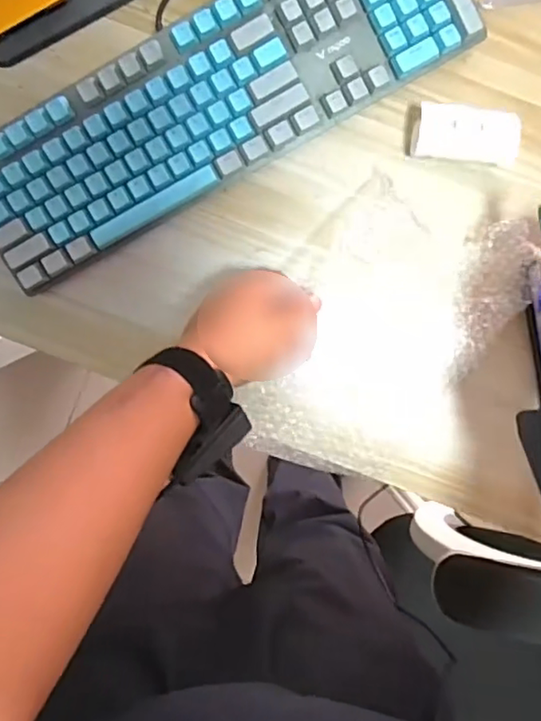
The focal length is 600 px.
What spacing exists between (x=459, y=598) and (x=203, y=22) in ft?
1.819

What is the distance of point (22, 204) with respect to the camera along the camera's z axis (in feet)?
1.560

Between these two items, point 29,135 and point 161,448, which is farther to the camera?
point 29,135

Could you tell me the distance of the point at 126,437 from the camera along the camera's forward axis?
36.5 centimetres

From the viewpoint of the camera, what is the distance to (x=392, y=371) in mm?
525

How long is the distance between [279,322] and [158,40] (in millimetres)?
238

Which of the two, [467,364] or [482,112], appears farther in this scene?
[467,364]

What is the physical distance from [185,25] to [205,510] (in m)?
0.726

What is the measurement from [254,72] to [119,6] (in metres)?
0.131

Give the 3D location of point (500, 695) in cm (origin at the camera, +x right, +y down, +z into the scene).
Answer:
(19.8, 28.7, 55.3)

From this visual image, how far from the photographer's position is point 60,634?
0.314m

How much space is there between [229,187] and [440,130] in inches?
6.95

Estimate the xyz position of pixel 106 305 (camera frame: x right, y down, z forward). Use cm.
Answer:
(-14.5, -4.9, 52.8)

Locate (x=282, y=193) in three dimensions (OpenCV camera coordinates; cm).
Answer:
(1.0, -14.2, 50.0)

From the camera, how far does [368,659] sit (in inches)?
21.49

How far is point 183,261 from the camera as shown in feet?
1.693

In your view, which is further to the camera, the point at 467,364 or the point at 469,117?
the point at 467,364

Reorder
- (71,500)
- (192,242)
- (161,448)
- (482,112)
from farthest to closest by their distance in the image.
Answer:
1. (192,242)
2. (482,112)
3. (161,448)
4. (71,500)

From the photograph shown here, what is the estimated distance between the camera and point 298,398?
20.20 inches

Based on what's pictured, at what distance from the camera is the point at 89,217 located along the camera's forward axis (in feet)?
1.577

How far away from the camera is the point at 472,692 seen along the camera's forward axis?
1.847 ft

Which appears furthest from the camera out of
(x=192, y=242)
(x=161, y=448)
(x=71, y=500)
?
(x=192, y=242)

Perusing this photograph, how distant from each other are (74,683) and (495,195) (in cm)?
48.9
